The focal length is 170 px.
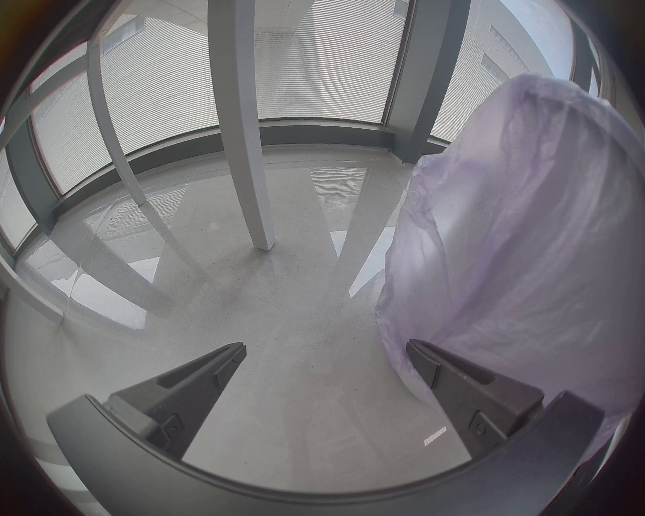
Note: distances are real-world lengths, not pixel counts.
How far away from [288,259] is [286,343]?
11.2 centimetres

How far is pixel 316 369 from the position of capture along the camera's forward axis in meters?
0.165

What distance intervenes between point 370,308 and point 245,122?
0.232 m

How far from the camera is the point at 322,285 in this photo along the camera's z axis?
0.223 m

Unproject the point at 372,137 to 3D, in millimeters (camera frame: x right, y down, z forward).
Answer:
(156, -383, 466)

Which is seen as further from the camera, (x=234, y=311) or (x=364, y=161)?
(x=364, y=161)

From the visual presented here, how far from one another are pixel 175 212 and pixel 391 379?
0.444 m

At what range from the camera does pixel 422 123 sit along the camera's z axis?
365 millimetres

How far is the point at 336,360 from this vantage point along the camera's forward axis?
0.173 metres

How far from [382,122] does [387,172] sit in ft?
0.825

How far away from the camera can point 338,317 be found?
201mm

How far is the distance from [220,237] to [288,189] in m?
0.162

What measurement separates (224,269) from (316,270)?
12.7 centimetres

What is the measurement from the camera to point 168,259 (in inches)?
8.49

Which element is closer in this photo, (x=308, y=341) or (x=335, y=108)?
(x=308, y=341)

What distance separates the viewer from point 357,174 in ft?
1.283

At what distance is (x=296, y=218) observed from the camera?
286 mm

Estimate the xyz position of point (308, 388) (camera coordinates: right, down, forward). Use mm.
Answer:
(-14, 133, 154)

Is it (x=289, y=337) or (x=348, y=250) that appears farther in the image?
(x=348, y=250)

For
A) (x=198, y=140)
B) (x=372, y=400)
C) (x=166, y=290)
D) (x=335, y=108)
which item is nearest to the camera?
(x=372, y=400)

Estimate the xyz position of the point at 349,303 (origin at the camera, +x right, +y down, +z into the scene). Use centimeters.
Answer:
(3.4, 5.5, 21.3)

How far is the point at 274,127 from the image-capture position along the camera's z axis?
391mm

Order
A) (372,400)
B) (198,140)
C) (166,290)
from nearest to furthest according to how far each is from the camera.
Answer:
(372,400)
(166,290)
(198,140)
